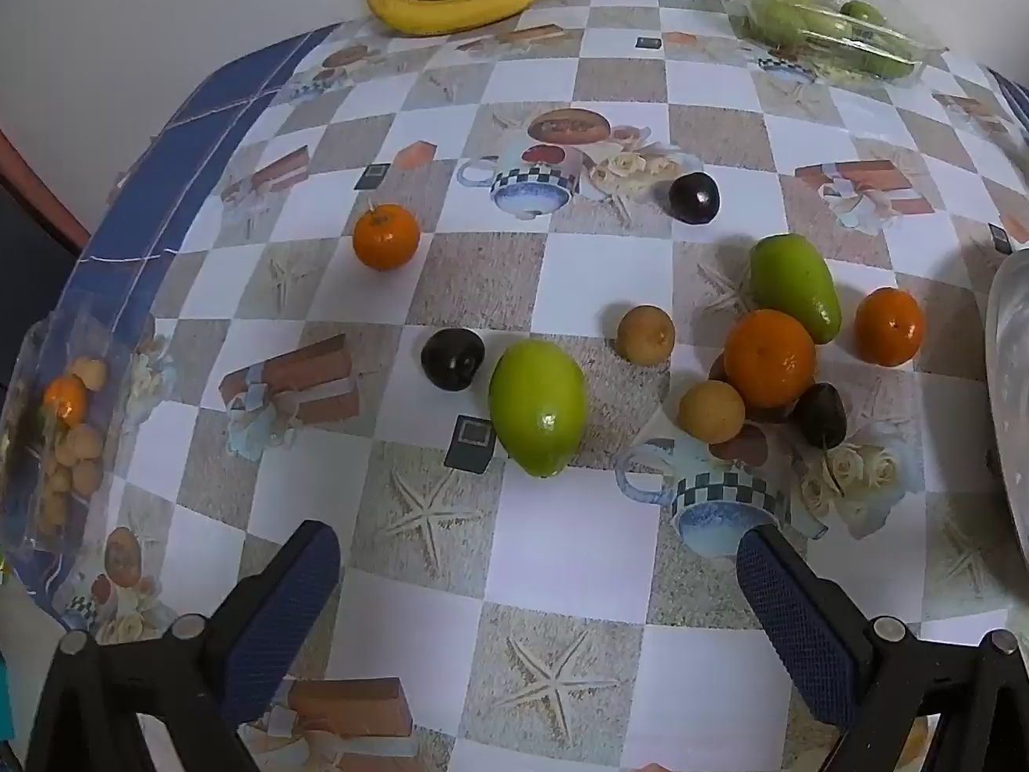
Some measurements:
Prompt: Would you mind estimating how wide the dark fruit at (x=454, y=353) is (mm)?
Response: 26 millimetres.

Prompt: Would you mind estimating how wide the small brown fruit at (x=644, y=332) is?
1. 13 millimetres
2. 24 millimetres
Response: 2.

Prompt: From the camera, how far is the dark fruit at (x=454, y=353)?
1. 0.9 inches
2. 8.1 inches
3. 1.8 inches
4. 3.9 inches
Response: 2.

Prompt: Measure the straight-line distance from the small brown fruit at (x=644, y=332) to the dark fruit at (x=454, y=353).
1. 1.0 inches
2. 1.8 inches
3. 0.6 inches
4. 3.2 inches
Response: 4.

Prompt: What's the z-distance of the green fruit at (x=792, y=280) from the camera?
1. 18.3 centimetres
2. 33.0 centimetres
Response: 1.

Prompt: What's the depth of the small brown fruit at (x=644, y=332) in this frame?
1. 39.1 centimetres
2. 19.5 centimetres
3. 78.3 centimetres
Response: 2.

